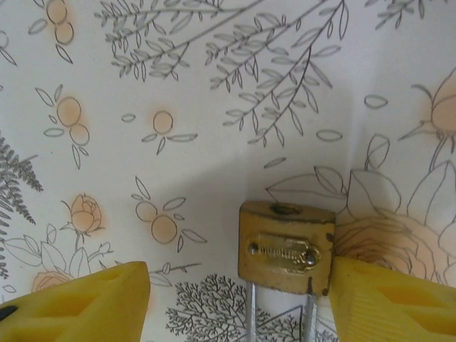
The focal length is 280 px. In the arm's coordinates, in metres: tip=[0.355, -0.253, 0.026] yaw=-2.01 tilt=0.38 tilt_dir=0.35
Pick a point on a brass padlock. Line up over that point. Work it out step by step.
Brass padlock: pixel (286, 246)
Where the gripper would land: (235, 273)
Offset right in the picture: about 0.017 m
Offset up in the picture: about 0.015 m
Picture right, in the arm's axes = (cos(yaw), sin(yaw)) = (cos(-2.01), sin(-2.01)) = (-0.425, -0.905)
Picture up, in the arm's axes = (-sin(yaw), cos(yaw)) = (0.905, -0.425)
Move = offset right * picture right + offset up * picture up = 0.017 * (-0.425, -0.905) + 0.015 * (0.905, -0.425) = (0.006, -0.022) m
New position = tip + move = (0.355, -0.253) + (0.006, -0.022) = (0.361, -0.275) m
Length of the move = sqrt(0.006^2 + (-0.022)^2) = 0.023 m
Lined up to begin with (within 0.02 m)? 0.023 >= 0.02, so no
